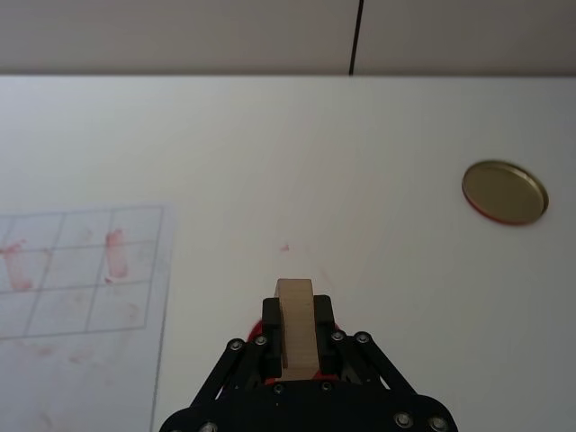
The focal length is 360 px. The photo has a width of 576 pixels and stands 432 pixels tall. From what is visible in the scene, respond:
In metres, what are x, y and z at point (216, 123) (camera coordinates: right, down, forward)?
(-0.070, -0.093, 0.356)

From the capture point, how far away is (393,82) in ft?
1.269

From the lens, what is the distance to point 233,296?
259 mm

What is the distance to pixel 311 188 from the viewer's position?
31.3 centimetres

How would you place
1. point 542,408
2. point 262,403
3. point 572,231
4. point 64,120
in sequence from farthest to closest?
point 64,120 > point 572,231 > point 542,408 > point 262,403

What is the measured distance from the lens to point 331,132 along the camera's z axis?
349 mm

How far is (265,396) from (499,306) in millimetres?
211

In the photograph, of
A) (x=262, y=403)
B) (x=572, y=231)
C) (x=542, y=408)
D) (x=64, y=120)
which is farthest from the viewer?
(x=64, y=120)

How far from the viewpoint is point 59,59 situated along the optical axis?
1.257 feet

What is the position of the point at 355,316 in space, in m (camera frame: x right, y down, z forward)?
(0.049, 0.070, 0.249)

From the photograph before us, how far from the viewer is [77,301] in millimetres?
257

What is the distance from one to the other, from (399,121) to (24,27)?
1.278 ft

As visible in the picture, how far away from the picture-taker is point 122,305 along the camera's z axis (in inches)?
10.04

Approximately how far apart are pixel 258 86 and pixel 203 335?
0.267 meters

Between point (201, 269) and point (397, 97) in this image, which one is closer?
point (201, 269)

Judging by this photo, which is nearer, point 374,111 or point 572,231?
point 572,231

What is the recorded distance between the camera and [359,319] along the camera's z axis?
0.248m

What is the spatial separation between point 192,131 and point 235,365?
0.866ft

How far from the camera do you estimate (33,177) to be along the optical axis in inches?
12.69

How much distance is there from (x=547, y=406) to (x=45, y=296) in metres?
0.346

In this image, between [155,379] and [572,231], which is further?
[572,231]

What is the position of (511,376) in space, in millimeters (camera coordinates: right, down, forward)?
(144, 103, 225)

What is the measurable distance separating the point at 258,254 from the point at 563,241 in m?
0.245
